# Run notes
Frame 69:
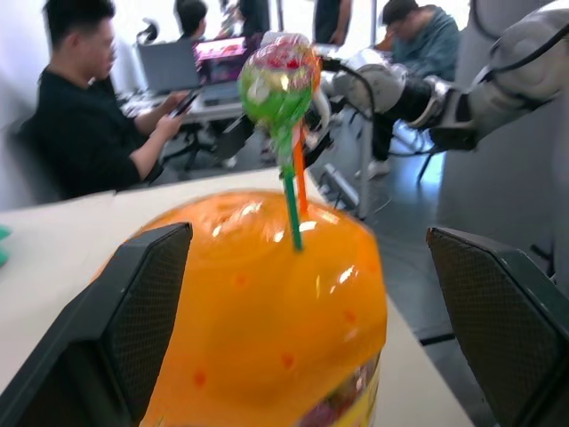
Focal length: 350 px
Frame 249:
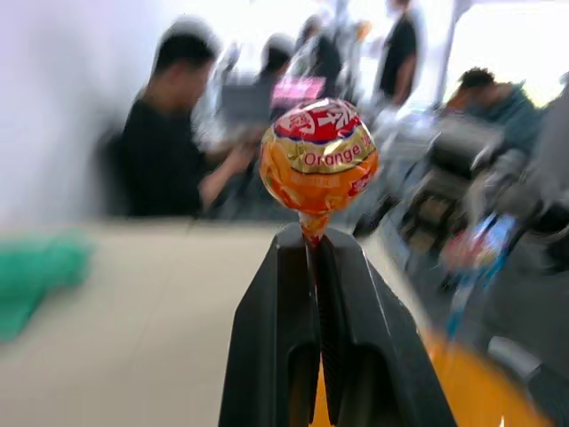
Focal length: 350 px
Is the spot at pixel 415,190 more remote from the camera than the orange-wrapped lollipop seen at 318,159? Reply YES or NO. YES
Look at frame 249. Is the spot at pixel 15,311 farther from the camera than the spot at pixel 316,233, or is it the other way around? The spot at pixel 15,311, it's more distant.
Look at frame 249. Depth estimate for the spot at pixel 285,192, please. Around 8.1 centimeters.
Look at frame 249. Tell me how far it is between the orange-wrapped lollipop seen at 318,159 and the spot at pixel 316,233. They're about 1.9 centimeters apart.
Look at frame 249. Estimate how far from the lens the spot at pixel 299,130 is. Depth: 8.0 centimeters.
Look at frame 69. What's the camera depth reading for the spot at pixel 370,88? Close to 39.6 centimeters.
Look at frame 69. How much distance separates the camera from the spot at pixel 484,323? It's 7.4 centimeters away.
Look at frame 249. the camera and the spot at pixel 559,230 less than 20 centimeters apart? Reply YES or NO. NO
